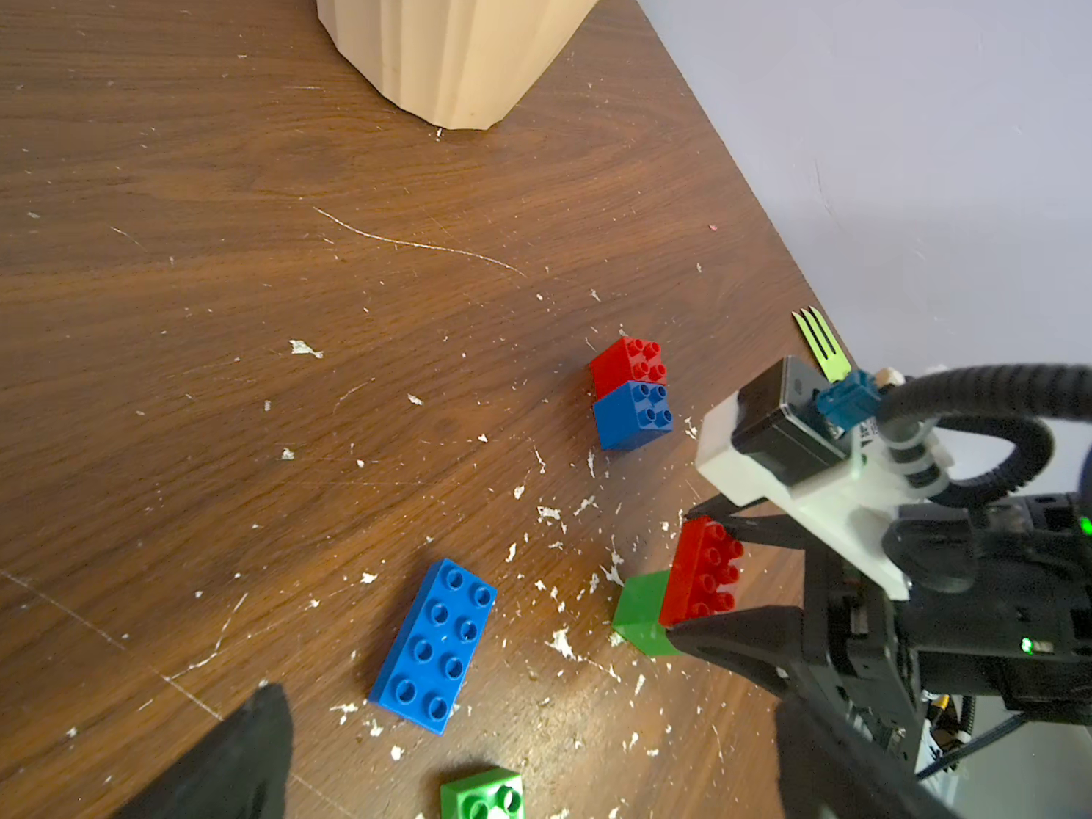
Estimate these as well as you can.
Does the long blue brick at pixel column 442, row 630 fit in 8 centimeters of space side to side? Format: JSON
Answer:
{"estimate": true}
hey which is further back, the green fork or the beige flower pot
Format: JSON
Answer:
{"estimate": "green fork"}
